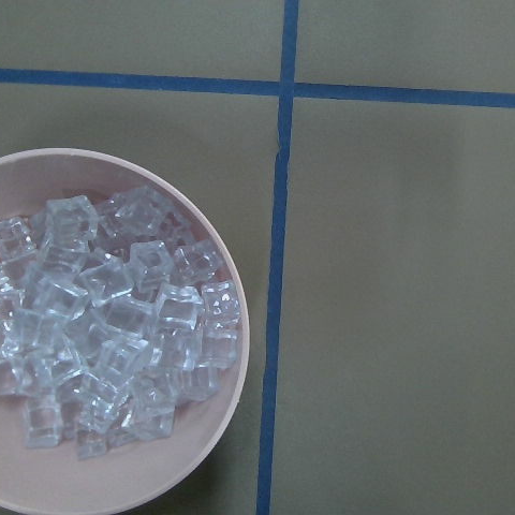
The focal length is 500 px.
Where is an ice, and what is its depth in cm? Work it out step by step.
Position in the image: (42, 410)
Endpoints: (43, 396), (43, 446)
Size in the image = 446 - 396 = 50 px
Physical size ~ 3.2 cm
Distance from the camera = focal length * physical size / size in the image = 500 * 3.2 / 50 = 32.0 cm
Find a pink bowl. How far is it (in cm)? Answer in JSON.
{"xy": [42, 482], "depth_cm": 29.4}
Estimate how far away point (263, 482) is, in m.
0.366
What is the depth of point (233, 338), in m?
0.304
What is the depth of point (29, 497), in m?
0.281
